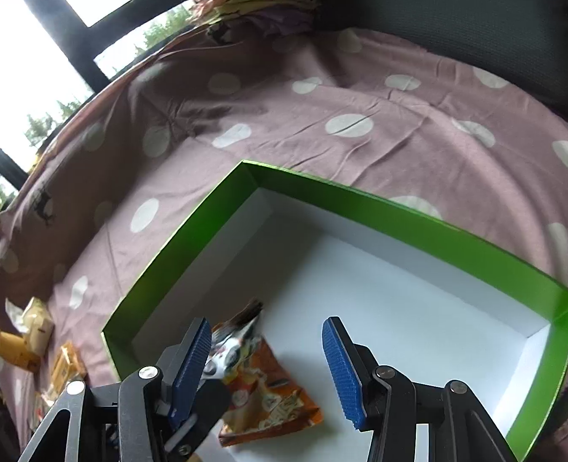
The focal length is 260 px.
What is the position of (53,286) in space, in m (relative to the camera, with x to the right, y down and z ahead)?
(-0.545, 0.116, 0.425)

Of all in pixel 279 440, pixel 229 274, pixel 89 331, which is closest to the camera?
pixel 279 440

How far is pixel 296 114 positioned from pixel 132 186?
1.169 feet

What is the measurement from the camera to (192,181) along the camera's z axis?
377 mm

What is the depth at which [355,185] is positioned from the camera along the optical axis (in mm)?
259

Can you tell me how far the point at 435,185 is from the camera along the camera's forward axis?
228 millimetres

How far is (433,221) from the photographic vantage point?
12.7cm

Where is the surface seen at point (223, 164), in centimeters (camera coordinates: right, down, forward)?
(-8.9, -10.0, 37.1)

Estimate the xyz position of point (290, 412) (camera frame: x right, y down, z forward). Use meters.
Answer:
(0.006, 0.115, 0.136)

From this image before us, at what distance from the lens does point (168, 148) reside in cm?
46.8

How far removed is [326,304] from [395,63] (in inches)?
19.03

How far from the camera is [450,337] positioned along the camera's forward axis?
14.1cm

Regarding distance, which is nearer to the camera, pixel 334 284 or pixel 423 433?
pixel 423 433

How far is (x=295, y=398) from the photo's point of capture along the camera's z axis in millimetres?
141

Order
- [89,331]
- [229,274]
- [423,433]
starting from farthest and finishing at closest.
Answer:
[89,331]
[229,274]
[423,433]

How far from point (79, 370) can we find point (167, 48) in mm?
664

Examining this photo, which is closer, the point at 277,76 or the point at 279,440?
the point at 279,440

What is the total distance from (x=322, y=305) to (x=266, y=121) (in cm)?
33.2

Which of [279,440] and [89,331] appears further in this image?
[89,331]

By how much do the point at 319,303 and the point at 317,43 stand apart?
56.6cm

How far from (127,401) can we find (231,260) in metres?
0.201

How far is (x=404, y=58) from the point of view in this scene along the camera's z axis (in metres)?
0.387

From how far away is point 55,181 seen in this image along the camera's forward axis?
417 mm
